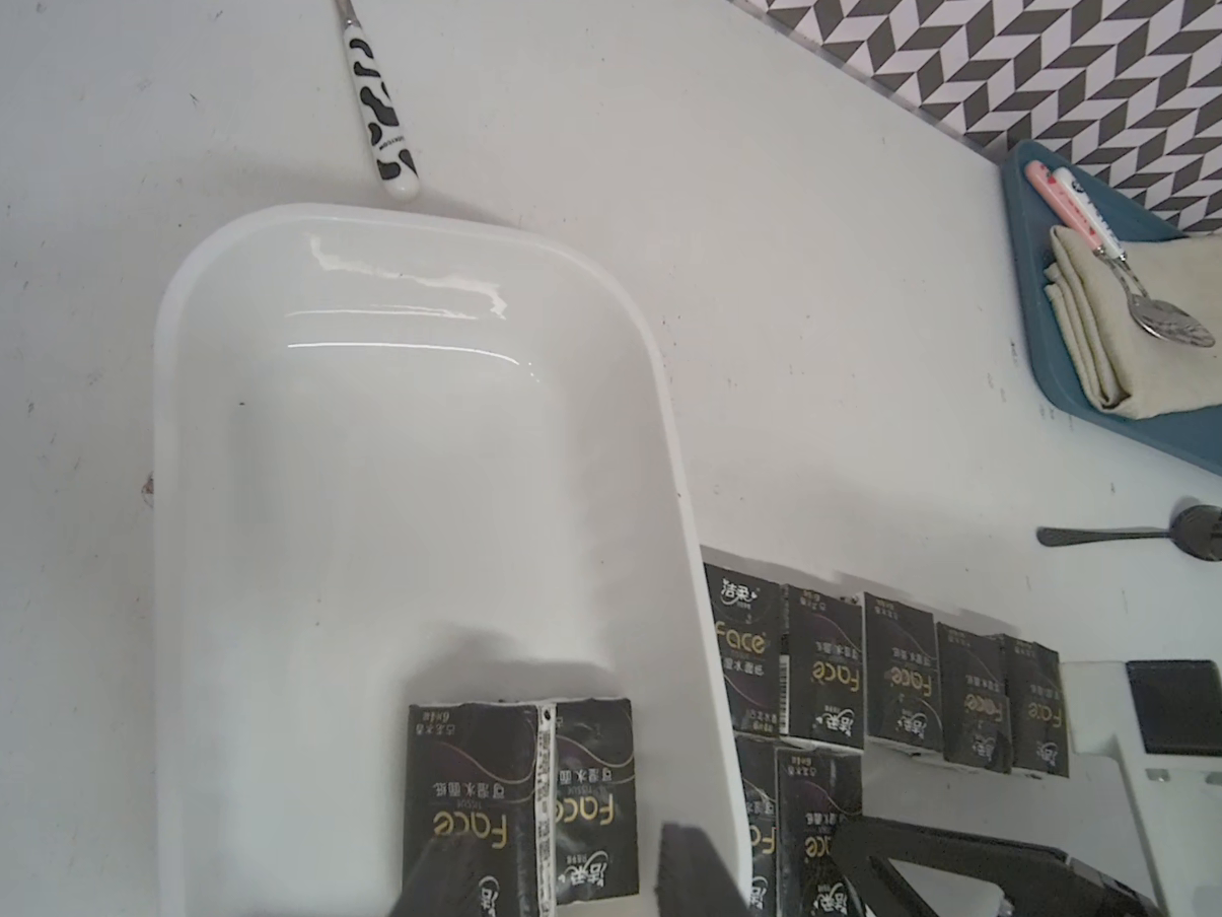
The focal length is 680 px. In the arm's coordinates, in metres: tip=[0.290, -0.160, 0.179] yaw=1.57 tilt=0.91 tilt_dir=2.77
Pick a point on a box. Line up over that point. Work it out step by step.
Box: at (901, 631)
Where the gripper would land: (310, 759)
Gap right in the image ≈ 0.274 m
Gap up in the image ≈ 0.049 m
Image right, in the arm's axes = (cos(yaw), sin(yaw)) = (cos(1.57), sin(1.57)) = (0.001, 1.000)
Image up, in the arm's axes = (-sin(yaw), cos(yaw)) = (-1.000, 0.001)
Move = gap right × image right + gap up × image up = 0.274 × (0.001, 1.000) + 0.049 × (-1.000, 0.001) = (-0.049, 0.274) m
Goal = tip + move = (0.290, -0.160) + (-0.049, 0.274) = (0.241, 0.114) m
Distance to move = √((-0.049)² + 0.274²) = 0.278 m
Lined up to begin with (within 0.02 m)? 0.278 ≥ 0.02, so no
